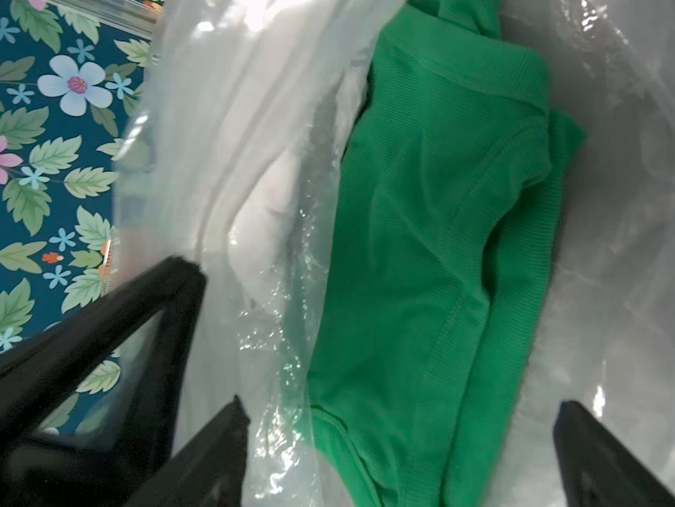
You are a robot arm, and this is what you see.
how far is the green ribbed garment @ column 437, row 227 away from the gripper tips
No need to be exact.
Answer: 100 mm.
